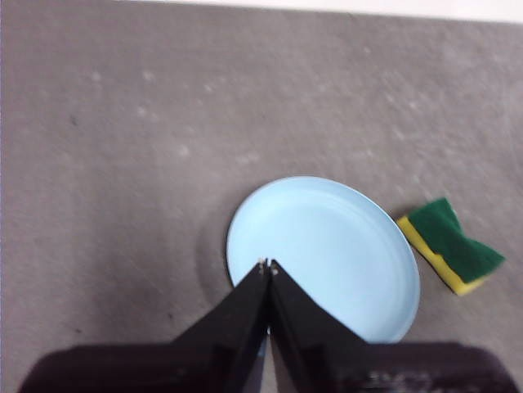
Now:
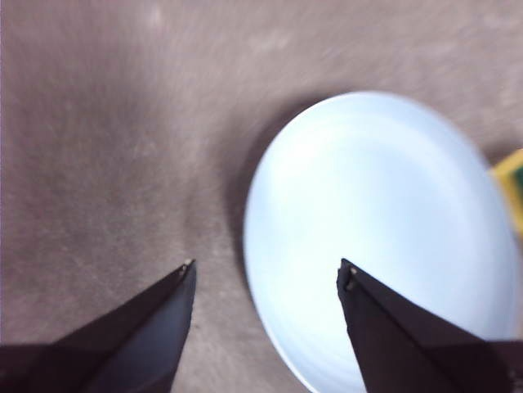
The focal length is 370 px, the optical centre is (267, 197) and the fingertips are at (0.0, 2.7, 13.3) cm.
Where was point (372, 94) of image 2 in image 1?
[308, 178]
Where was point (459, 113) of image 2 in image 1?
[378, 189]
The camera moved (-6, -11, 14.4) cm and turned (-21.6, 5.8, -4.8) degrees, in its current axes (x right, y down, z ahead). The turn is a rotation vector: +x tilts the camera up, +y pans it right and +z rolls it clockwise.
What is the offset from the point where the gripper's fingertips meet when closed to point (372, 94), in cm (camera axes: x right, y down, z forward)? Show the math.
In image 1: (308, 178)
Lens distortion: small
With the camera's turn undone = (308, 178) rotated by (21.6, -5.8, 4.8) degrees = (280, 31)
Disparity in x = 280 - 372 = -92 px
Pixels from centre = 280 - 267 = 13 px
Depth = (focal length × move right - pixels from centre × move ahead) / disparity = (370 × (-6) - 13 × 14.4) / (-92) = (-2220 - 187.2) / (-92) = -2407.2 / (-92) = 26.2 cm
Right of the camera ≈ 7.3 cm
Down from the camera ≈ -7.2 cm
From the fingertips = (right, down, depth) - fingertips = (7.3, -7.2, 26.2) - (0.0, 2.7, 13.3) = (7.3, -9.9, 12.9) cm
Between the fingers? no
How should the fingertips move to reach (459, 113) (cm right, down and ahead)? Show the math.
In image 1: (378, 189)
Lens distortion: small
With the camera's turn undone = (378, 189) rotated by (21.6, -5.8, 4.8) degrees = (351, 52)
Disparity in x = 351 - 459 = -108 px
Pixels from centre = 351 - 267 = 84 px
Depth = (focal length × move right - pixels from centre × move ahead) / disparity = (370 × (-6) - 84 × 14.4) / (-108) = (-2220 - 1209.6) / (-108) = -3429.6 / (-108) = 31.8 cm
Right of the camera ≈ 16.3 cm
Down from the camera ≈ -7.1 cm
From the fingertips = (right, down, depth) - fingertips = (16.3, -7.1, 31.8) - (0.0, 2.7, 13.3) = (16.3, -9.8, 18.5) cm
Between the fingers? no
